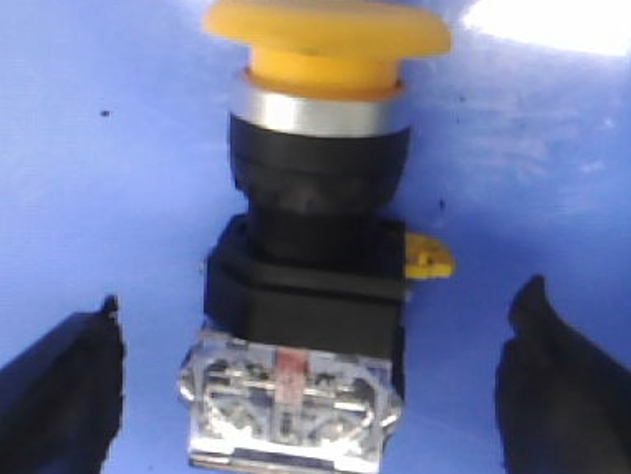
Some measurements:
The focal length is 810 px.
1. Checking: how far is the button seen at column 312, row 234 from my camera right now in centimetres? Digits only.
12.8
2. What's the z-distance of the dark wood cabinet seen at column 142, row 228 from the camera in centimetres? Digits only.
Not visible.
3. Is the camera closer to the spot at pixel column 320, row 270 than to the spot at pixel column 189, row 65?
Yes.
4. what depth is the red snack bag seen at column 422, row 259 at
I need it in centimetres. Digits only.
Not found.
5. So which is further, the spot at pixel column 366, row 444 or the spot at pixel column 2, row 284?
spot at pixel column 2, row 284
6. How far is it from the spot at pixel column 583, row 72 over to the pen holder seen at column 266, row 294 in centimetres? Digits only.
Not visible.
